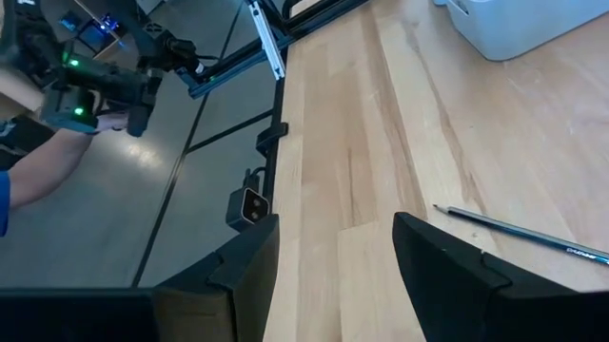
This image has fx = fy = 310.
**Question:** Checking: how far is the dark pencil at [550, 241] from my camera right now in mm? Just the number.
**Answer:** 222

**Question:** Does pointing the jaws straight at the dark pencil at [550, 241] require an upward or a downward shift in the gripper camera image?
**Answer:** down

